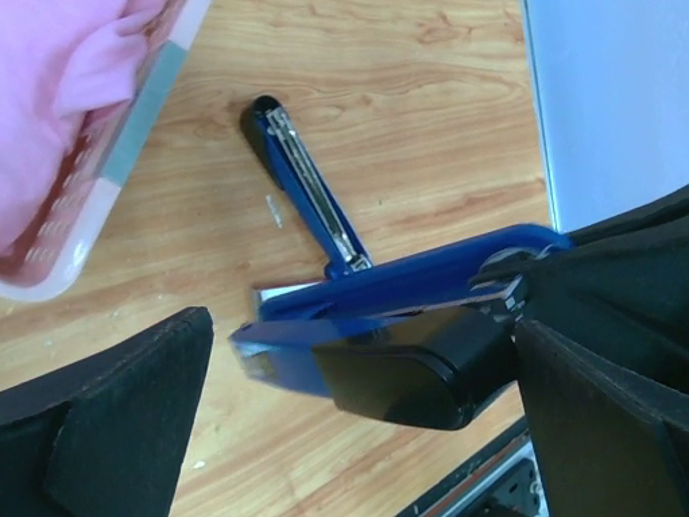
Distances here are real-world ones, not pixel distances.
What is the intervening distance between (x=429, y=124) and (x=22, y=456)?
18.82 inches

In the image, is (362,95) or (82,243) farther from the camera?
(362,95)

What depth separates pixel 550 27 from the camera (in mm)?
672

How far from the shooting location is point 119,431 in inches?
3.82

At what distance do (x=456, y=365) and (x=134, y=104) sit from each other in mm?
209

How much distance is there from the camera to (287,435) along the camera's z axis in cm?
40.9

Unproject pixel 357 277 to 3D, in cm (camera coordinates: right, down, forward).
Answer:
(0.6, 0.8, 21.8)

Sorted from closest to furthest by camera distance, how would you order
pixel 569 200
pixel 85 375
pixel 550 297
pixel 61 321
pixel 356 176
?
1. pixel 85 375
2. pixel 550 297
3. pixel 61 321
4. pixel 356 176
5. pixel 569 200

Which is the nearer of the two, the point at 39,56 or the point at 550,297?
the point at 550,297

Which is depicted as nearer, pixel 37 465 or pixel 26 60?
pixel 37 465

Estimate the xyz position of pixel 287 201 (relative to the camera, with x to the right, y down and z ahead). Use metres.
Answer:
(-0.043, -0.044, 0.408)

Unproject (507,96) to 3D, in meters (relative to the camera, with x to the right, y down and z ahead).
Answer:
(0.183, -0.181, 0.584)

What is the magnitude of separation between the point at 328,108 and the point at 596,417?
0.375 m

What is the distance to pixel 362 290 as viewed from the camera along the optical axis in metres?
0.215

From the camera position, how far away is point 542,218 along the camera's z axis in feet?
2.060

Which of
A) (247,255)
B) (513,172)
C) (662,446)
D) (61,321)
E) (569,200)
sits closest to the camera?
(662,446)

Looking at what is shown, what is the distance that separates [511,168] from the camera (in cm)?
58.8

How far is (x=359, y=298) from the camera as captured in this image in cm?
21.7

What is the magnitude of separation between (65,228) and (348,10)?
12.06 inches

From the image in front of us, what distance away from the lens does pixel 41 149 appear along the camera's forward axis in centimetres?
27.0

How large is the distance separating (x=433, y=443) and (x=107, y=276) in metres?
0.341

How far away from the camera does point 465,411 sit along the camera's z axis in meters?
0.126

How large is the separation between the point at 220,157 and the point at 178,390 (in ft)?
0.894
